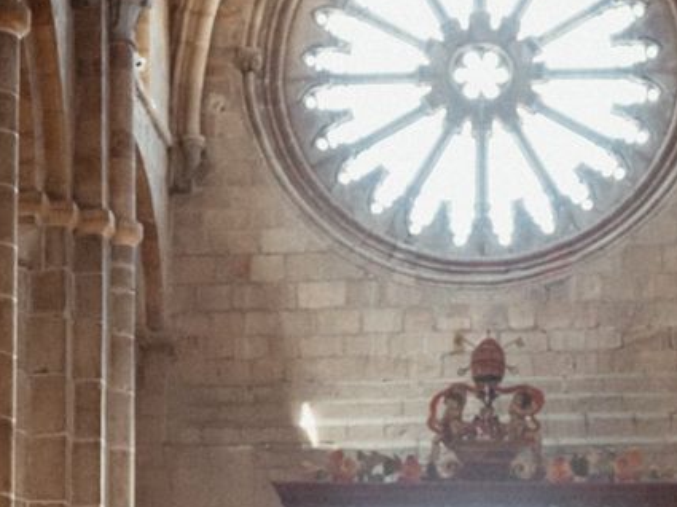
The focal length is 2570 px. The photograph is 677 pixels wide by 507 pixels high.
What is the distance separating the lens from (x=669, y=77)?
26764 mm

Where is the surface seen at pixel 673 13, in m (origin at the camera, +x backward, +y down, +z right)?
(-26.76, -2.50, 3.49)

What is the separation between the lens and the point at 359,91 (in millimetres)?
27334

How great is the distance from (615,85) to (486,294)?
2827 mm

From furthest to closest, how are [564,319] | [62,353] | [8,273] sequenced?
1. [564,319]
2. [62,353]
3. [8,273]

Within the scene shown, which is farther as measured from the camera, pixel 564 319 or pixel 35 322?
pixel 564 319

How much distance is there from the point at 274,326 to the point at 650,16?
5.15m

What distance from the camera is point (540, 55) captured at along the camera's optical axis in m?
27.2

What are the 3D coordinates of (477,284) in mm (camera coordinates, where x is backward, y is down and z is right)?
(-26026, 315, 1403)

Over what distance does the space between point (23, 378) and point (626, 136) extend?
8330mm

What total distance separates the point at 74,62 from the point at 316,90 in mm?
5899

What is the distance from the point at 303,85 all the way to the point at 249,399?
356 cm

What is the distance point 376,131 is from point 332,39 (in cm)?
113

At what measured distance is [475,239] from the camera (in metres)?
26.6

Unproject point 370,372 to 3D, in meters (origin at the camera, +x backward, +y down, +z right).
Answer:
(-25.74, 1.19, 0.32)

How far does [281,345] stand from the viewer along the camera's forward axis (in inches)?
1020

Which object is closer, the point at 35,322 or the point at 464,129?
the point at 35,322

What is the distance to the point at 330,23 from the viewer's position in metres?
27.4

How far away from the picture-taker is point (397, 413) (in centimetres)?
2563

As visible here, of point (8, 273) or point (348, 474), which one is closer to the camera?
point (8, 273)

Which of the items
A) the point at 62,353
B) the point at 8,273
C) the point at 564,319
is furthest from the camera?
the point at 564,319

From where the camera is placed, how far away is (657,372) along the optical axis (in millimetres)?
25385

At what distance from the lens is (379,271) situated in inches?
1028
